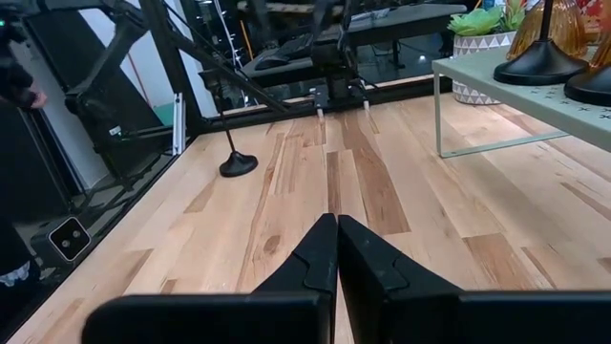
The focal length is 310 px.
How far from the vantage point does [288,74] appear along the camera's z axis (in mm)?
1016

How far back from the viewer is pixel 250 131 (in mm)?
738

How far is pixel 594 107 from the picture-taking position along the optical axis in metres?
0.20

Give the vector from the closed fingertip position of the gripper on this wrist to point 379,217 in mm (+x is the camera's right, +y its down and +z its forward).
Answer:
(68, 34, 256)

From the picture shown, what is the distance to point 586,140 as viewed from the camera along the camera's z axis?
0.19 metres

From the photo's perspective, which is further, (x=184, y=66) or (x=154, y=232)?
(x=184, y=66)

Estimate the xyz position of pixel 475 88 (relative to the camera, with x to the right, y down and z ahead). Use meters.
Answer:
(0.165, -0.085, 0.311)

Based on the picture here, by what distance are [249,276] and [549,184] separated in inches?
14.03

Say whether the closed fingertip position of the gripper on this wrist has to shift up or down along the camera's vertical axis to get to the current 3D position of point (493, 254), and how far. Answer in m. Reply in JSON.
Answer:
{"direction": "down", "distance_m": 0.058}

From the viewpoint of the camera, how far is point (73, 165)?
2929mm

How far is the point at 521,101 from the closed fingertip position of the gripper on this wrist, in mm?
218

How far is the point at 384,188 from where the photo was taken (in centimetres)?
41.7

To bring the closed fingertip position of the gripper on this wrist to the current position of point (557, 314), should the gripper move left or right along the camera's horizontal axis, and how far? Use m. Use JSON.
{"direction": "right", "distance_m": 0.018}

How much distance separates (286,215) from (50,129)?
3263 millimetres

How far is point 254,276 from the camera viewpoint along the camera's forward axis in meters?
0.32

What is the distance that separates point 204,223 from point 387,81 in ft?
2.00

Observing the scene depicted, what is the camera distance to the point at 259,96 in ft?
2.43

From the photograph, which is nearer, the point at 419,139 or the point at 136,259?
the point at 136,259

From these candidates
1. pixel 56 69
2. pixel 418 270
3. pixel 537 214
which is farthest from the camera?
pixel 56 69

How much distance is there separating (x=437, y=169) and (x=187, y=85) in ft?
1.96

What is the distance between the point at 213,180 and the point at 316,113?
0.32 m

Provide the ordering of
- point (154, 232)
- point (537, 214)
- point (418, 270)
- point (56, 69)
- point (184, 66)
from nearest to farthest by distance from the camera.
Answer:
point (418, 270), point (537, 214), point (154, 232), point (184, 66), point (56, 69)

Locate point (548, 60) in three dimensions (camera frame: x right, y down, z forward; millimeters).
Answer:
(197, -94, 256)

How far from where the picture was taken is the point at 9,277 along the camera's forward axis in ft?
1.14

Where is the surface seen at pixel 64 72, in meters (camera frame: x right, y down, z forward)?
(-2.188, -0.887, 2.701)

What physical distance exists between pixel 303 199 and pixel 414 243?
0.17 m

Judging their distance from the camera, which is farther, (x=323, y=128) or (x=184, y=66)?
(x=184, y=66)
